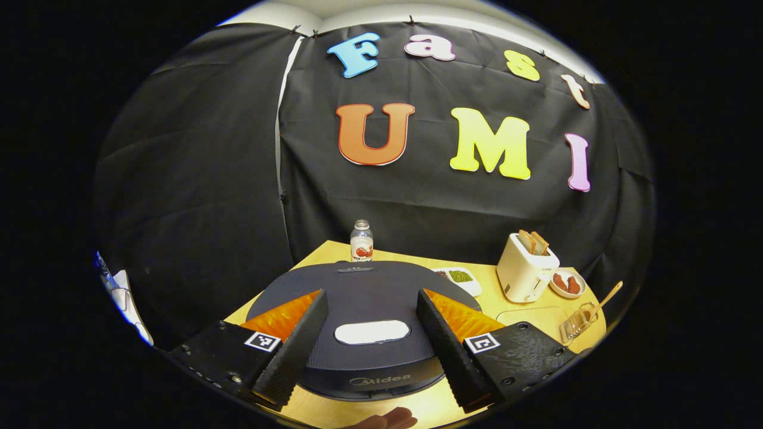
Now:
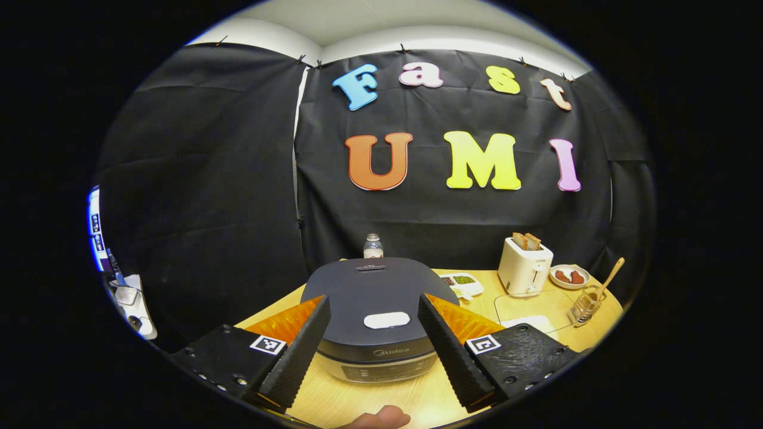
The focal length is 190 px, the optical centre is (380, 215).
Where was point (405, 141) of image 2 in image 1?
[405, 113]
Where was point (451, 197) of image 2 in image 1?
[453, 179]
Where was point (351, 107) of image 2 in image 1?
[347, 74]
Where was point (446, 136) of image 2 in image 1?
[453, 112]
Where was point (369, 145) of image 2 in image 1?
[364, 115]
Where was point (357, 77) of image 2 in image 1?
[356, 45]
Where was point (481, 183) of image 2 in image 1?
[489, 168]
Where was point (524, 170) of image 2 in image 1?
[535, 160]
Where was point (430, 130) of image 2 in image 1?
[436, 103]
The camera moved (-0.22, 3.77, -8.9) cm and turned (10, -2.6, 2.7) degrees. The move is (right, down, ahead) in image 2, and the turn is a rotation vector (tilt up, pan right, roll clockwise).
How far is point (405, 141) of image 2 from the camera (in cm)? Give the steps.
Match in image 1: (405, 113)
Lens distortion: too large to triangulate
Depth ≈ 73.7 cm
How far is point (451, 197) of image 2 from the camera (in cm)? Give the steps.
Match in image 1: (453, 179)
Lens distortion: too large to triangulate
Depth ≈ 70.7 cm
